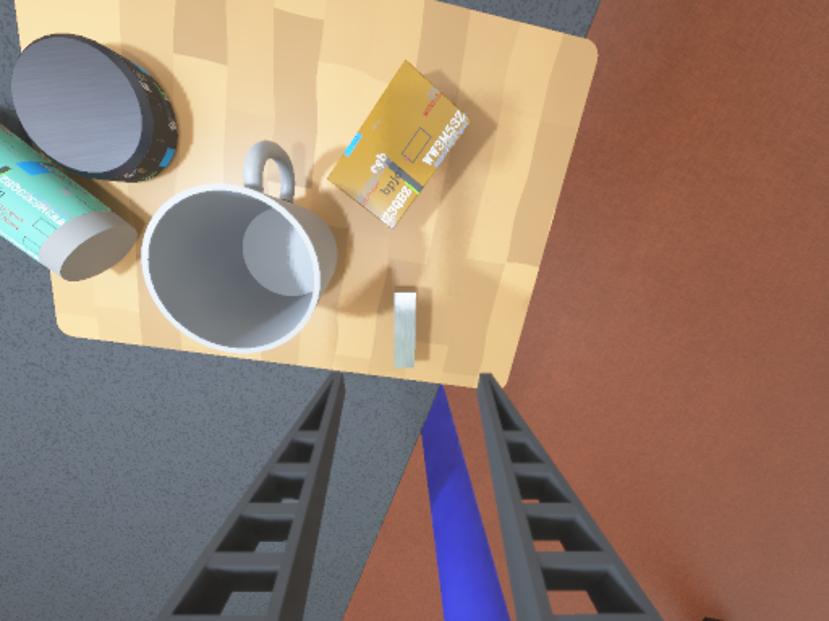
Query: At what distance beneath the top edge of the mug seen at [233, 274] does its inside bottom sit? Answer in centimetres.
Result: ~9.8 centimetres
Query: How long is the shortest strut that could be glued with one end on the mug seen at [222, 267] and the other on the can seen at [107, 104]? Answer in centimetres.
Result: ~6.6 centimetres
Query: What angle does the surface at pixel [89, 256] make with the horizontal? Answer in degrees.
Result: ~90 deg
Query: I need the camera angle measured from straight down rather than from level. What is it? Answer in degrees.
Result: ~17 deg
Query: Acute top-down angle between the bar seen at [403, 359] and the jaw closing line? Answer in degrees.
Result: ~90 deg
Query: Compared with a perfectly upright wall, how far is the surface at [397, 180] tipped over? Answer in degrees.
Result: ~90 deg
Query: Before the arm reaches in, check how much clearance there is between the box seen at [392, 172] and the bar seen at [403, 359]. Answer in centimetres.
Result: ~5.1 centimetres
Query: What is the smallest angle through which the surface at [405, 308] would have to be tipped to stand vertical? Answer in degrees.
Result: ~90 deg
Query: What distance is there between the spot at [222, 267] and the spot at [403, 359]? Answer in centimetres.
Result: ~15.9 centimetres
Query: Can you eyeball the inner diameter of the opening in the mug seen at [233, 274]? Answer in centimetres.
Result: ~8.7 centimetres
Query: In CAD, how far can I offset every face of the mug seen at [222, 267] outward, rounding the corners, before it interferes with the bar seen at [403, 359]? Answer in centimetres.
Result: ~5.1 centimetres
